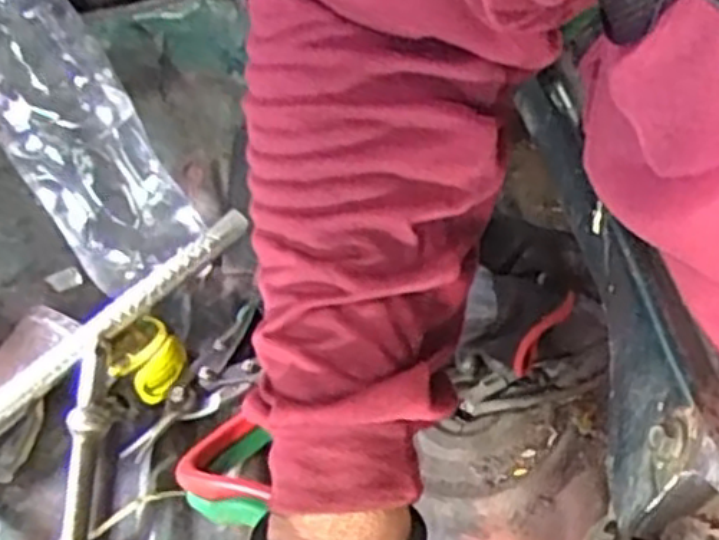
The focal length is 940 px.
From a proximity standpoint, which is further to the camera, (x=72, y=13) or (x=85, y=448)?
(x=72, y=13)

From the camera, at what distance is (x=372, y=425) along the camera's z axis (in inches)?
14.58

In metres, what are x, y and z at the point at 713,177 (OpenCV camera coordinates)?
(0.104, -0.027, 0.276)

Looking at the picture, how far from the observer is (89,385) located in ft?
2.11

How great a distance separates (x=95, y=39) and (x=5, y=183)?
0.14 m

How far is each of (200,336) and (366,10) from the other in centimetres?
42.2

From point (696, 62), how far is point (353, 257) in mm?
173

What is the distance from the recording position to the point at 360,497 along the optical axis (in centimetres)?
36.4

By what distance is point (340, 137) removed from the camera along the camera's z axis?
0.39 meters

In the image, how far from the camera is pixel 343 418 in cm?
36.1

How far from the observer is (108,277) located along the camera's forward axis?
76.3 cm

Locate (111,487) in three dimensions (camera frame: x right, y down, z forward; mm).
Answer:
(-166, 147, 630)

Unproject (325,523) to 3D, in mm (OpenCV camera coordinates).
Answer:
(-14, 100, 364)

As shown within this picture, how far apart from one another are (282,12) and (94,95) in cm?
40.3

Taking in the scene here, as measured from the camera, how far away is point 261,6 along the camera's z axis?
41.4cm

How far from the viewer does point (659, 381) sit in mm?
327

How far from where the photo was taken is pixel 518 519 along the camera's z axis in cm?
57.0

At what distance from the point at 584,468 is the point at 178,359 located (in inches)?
11.83

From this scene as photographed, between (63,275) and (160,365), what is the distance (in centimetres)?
17.6
